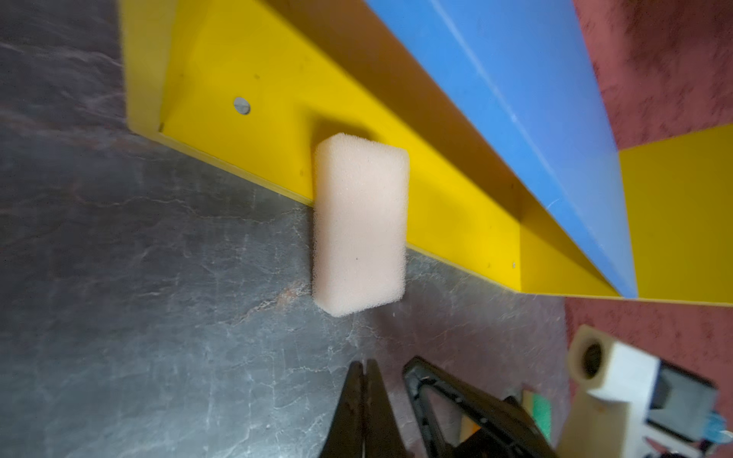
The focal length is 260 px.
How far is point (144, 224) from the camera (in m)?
0.131
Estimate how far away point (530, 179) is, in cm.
11.7
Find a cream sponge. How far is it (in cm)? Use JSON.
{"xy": [361, 226], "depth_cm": 17.6}
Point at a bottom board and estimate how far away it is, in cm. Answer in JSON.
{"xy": [456, 206], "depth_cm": 31.4}
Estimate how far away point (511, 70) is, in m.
0.090
